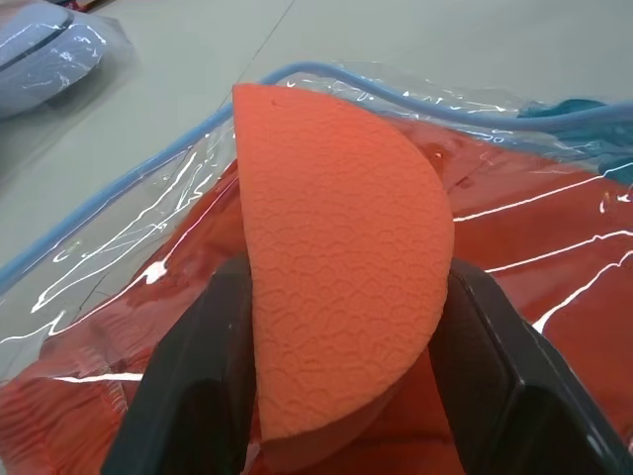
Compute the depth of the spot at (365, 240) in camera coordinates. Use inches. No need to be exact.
That's 3 inches.

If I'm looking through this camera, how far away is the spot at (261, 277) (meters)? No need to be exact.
Its depth is about 0.07 meters.

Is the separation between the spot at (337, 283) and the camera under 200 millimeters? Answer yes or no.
yes

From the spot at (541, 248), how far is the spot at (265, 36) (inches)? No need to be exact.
That's roughly 11 inches.

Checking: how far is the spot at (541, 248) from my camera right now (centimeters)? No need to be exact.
Close to 11 centimeters.

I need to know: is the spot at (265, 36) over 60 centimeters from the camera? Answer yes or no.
no

